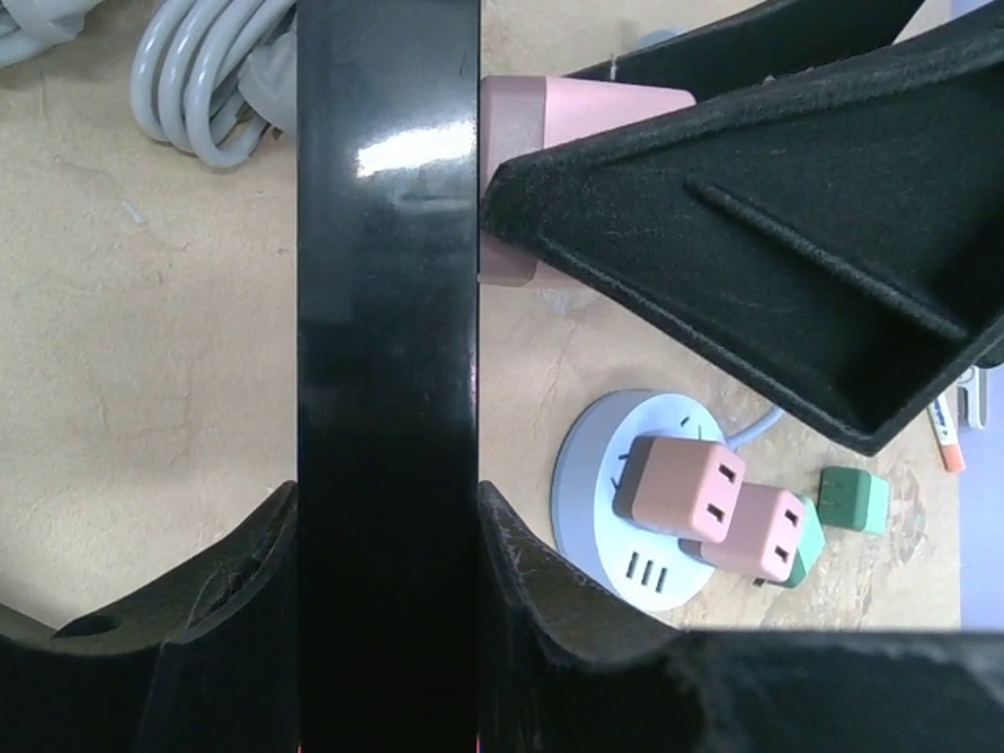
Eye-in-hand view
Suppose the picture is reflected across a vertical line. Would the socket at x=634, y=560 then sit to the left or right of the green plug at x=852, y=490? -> Right.
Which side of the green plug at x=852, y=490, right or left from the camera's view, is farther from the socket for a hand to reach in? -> Right.
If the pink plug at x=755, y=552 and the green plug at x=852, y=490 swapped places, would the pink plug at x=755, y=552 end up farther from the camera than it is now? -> Yes.
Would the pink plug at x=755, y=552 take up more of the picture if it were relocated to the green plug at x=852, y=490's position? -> No.
